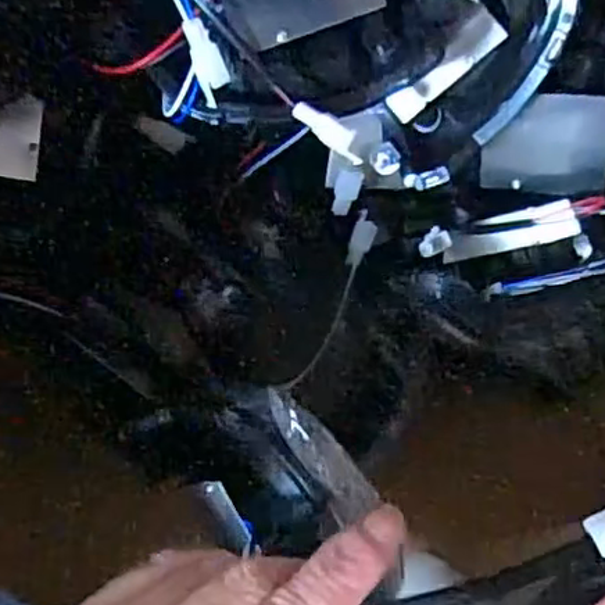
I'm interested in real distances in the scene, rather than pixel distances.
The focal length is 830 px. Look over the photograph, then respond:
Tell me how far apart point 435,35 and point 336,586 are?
0.318 m

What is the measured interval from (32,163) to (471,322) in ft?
0.924

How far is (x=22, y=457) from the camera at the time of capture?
0.465 meters

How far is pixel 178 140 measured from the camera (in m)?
0.484

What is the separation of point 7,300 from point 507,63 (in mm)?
312

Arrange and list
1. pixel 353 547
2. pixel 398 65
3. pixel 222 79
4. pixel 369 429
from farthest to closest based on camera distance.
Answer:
1. pixel 369 429
2. pixel 398 65
3. pixel 222 79
4. pixel 353 547

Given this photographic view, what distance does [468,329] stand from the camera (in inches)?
19.79

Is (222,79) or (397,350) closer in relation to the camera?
(222,79)

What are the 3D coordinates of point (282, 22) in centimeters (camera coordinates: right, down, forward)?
(-0.9, -12.7, 38.4)

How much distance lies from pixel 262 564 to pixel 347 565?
0.072ft

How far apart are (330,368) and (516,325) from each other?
0.372 feet

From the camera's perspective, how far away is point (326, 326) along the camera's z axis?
0.507m

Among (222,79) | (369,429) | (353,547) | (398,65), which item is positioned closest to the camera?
(353,547)

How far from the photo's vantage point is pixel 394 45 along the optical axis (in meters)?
0.421

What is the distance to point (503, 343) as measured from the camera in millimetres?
497

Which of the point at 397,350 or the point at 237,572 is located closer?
the point at 237,572

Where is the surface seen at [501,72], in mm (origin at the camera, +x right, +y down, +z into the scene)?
(108, -124, 459)

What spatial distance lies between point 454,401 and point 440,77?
0.189 metres

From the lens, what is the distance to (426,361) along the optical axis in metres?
0.504

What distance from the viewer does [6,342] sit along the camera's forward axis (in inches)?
18.95

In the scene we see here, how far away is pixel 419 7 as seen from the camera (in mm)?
420

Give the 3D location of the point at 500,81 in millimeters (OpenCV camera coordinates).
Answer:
(107, -120, 458)

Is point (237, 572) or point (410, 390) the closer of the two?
point (237, 572)
